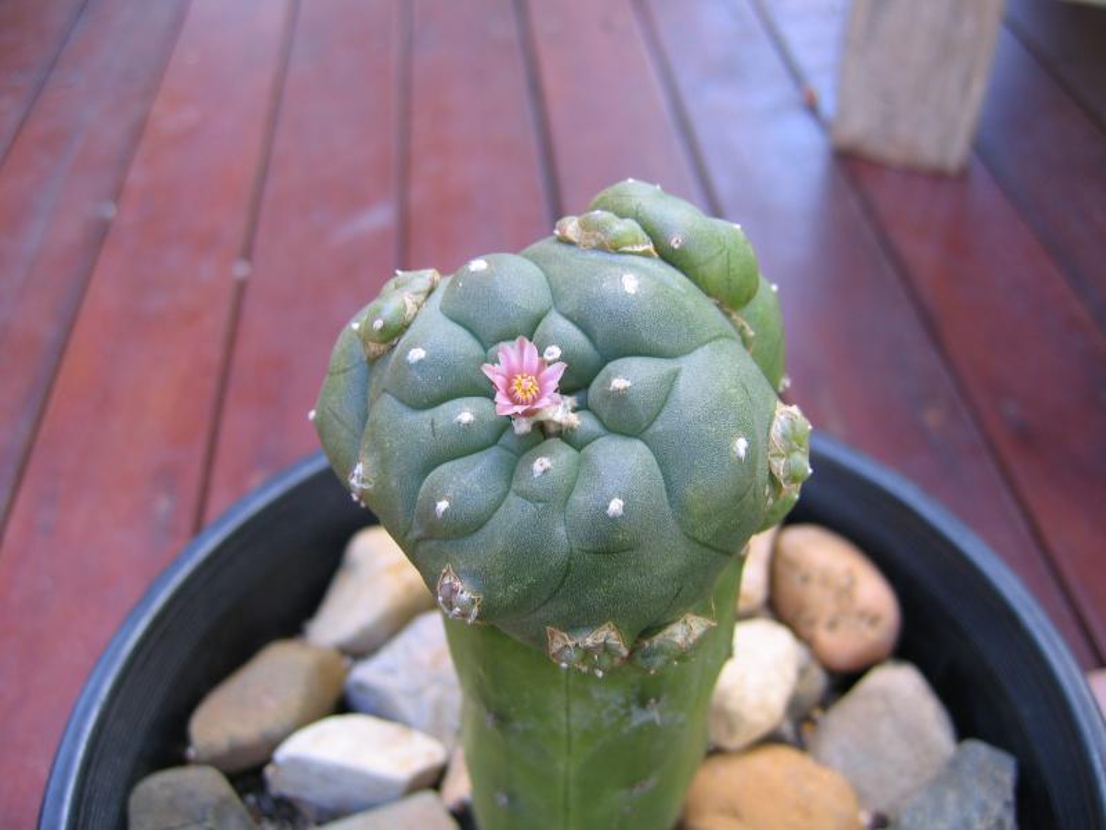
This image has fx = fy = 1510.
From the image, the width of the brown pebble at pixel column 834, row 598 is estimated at 3.1 cm.
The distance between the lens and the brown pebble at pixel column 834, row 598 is 45.2 cm.
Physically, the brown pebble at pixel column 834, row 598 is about 4.9 cm in length.
